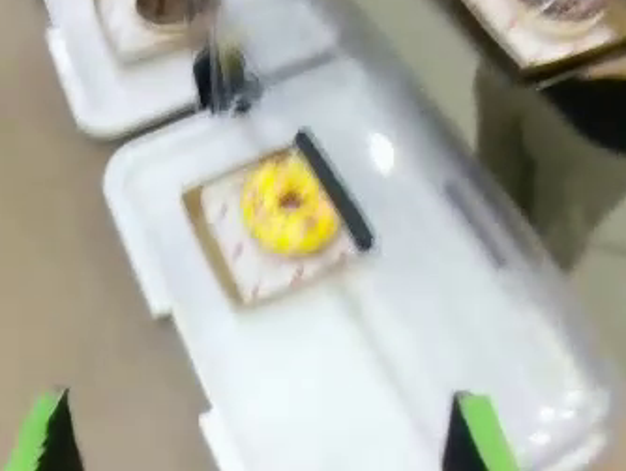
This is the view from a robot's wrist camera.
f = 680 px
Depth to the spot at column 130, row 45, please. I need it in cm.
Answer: About 74.2 centimeters from the camera.
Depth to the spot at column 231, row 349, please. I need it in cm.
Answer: About 57.8 centimeters from the camera.
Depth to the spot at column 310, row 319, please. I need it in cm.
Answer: About 59.4 centimeters from the camera.
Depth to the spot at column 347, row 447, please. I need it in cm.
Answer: About 53.9 centimeters from the camera.
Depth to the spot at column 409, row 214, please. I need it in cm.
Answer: About 63.7 centimeters from the camera.
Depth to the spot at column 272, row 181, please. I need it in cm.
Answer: About 62.6 centimeters from the camera.
